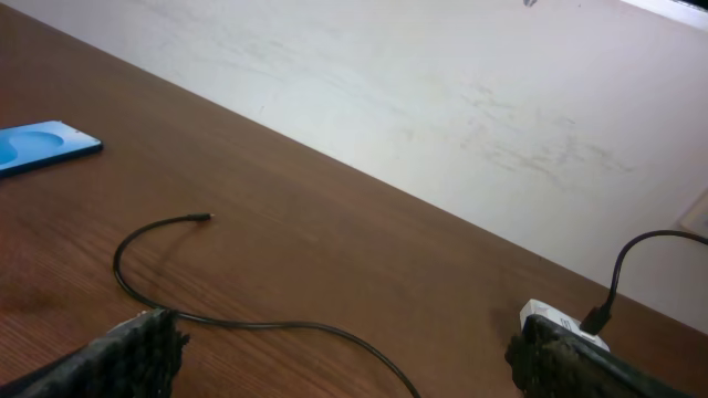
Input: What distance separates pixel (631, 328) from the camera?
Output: Maybe 50.0 cm.
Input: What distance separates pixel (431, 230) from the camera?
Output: Maybe 54.9 cm.
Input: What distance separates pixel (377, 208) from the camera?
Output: Maybe 54.9 cm.
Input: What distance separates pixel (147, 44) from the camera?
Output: Maybe 69.4 cm.
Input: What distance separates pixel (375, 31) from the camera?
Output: Maybe 55.6 cm.
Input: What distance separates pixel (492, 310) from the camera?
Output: Maybe 42.6 cm.
